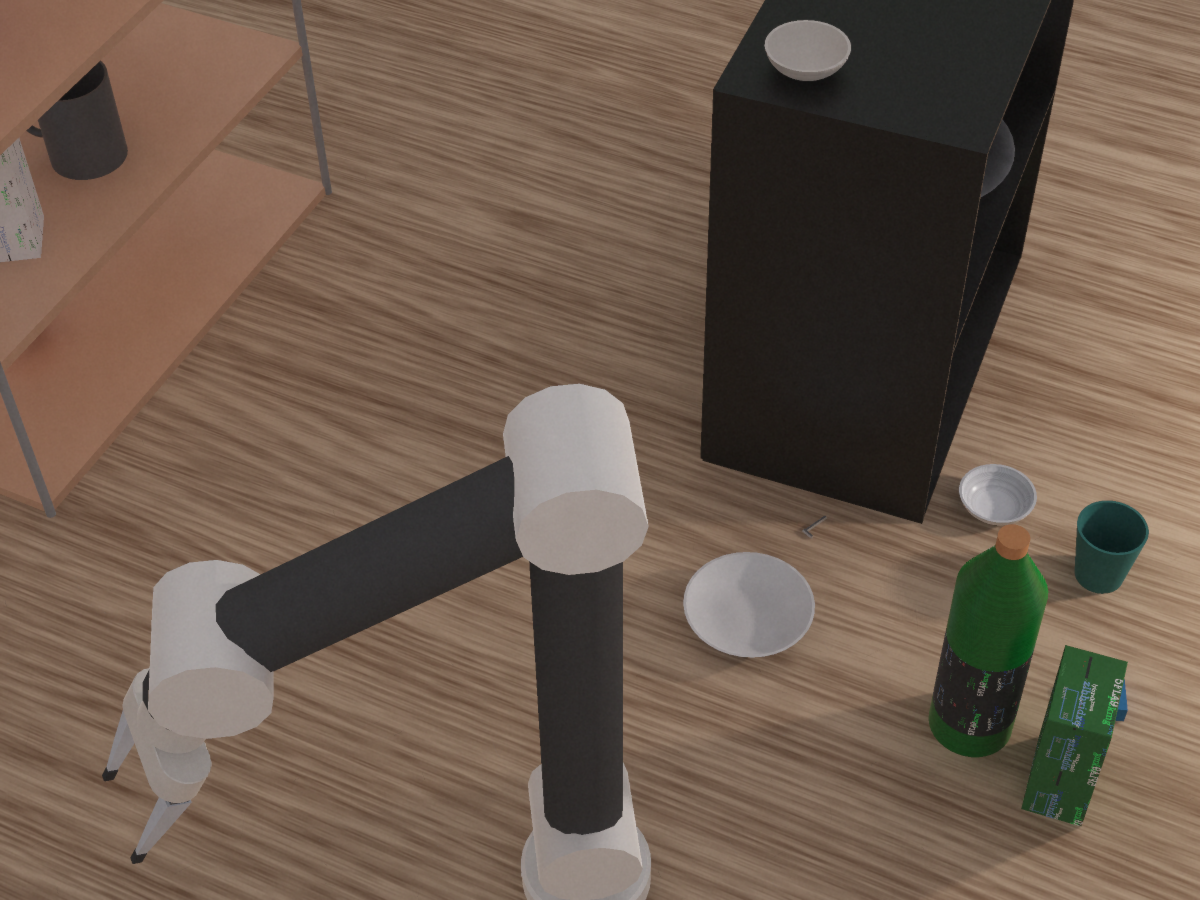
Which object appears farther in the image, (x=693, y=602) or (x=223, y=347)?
(x=223, y=347)

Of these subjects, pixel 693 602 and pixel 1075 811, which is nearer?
pixel 1075 811

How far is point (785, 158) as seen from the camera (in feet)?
6.043

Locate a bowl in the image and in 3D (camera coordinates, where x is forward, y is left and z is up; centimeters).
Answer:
(807, 49), at (184.9, -20.6, 39.7)

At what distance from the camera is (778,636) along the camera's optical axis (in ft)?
6.705

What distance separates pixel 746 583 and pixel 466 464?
374 millimetres

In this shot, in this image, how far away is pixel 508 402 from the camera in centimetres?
229.2

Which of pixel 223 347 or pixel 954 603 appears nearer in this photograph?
pixel 954 603

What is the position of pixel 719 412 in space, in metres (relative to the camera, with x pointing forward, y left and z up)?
(2.149, -0.138, 0.043)

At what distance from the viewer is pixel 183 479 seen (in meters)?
2.218

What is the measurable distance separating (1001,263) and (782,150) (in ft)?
2.268

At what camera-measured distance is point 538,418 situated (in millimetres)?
1389

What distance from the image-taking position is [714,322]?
204.6cm

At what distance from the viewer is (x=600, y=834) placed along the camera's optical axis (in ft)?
5.653

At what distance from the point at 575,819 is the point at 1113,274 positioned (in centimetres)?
114.6

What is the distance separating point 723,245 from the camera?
1.958 metres

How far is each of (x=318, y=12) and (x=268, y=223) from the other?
1.632ft

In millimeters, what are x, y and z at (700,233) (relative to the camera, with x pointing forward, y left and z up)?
(2491, -134, 289)

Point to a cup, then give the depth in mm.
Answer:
(1107,544), 2098 mm
